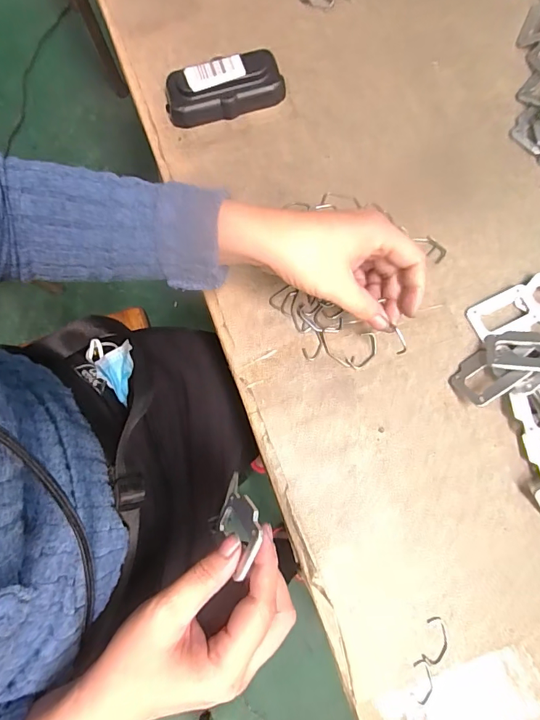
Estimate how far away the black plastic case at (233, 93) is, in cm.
39.3
